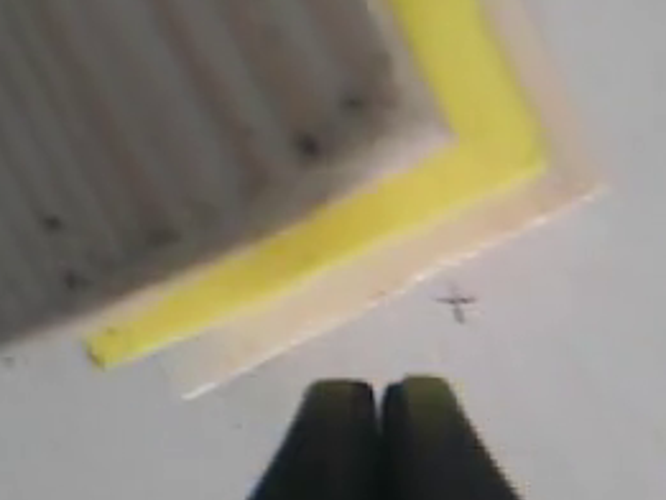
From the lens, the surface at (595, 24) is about 27.5 centimeters away.
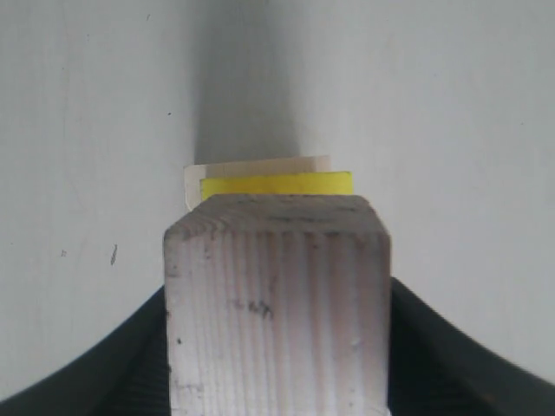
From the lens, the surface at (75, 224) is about 29.1 centimeters away.
